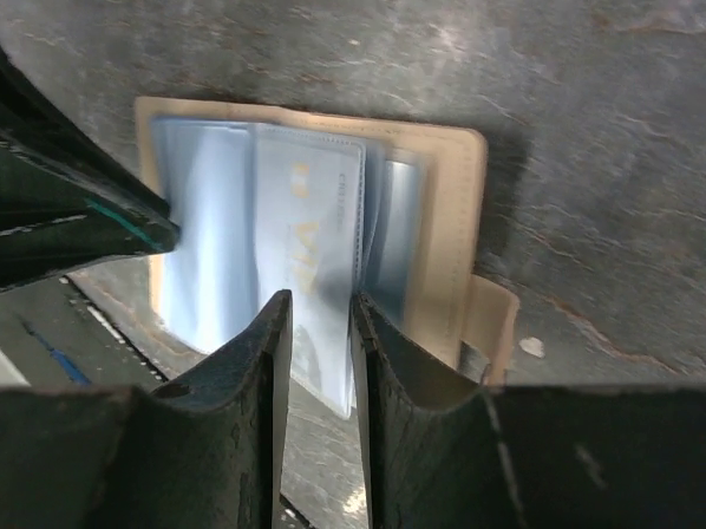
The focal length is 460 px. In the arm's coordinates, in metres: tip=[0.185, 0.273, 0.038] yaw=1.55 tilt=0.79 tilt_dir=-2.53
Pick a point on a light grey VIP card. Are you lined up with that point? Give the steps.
Light grey VIP card: pixel (308, 171)
Going straight down, the gripper lands at: (334, 292)
Offset right in the picture ≈ -0.009 m
Offset up in the picture ≈ 0.040 m
Picture right, in the arm's axes = (cos(yaw), sin(yaw)) = (cos(1.55), sin(1.55)) = (0.021, 1.000)
Picture up, in the arm's axes = (-sin(yaw), cos(yaw)) = (-1.000, 0.021)
Move = offset right × picture right + offset up × picture up = -0.009 × (0.021, 1.000) + 0.040 × (-1.000, 0.021) = (-0.040, -0.008) m
Goal = tip + move = (0.185, 0.273) + (-0.040, -0.008) = (0.145, 0.265) m
Length of the move = √((-0.040)² + (-0.008)²) = 0.041 m
Lined up (within 0.02 m)? 0.041 ≥ 0.02, so no
